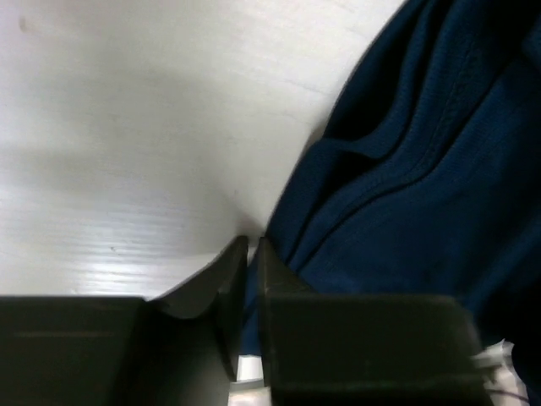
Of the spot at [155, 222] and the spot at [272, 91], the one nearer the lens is the spot at [272, 91].
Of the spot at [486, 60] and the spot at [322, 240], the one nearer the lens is the spot at [486, 60].
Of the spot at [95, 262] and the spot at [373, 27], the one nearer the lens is the spot at [373, 27].
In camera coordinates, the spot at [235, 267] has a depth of 10.5 centimeters.
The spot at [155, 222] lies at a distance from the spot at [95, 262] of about 3.6 centimeters.
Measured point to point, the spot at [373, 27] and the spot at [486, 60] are 3.9 centimeters apart.
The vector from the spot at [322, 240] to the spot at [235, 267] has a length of 5.3 centimeters.
